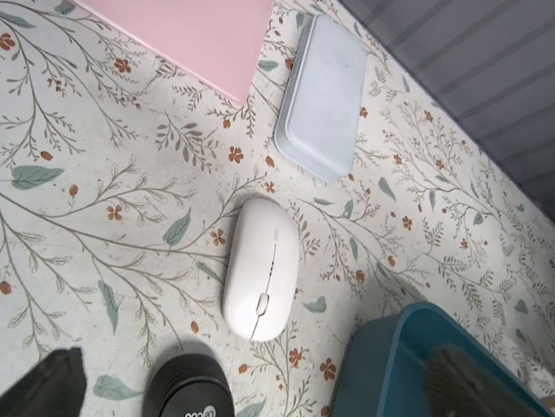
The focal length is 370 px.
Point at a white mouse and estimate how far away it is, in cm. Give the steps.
Location: (267, 244)
Edge pixels: (228, 264), (297, 275)
Apparent size = sqrt((297 - 228)^2 + (275 - 264)^2) = 70 px
Actual size ≈ 5.9 cm
Distance from the camera = focal length * actual size / apparent size = 370 * 5.9 / 70 = 31.2 cm
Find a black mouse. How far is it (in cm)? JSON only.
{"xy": [187, 404], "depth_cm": 22.9}
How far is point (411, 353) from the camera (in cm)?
36.6
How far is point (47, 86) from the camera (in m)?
0.29
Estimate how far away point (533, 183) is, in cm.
64.6
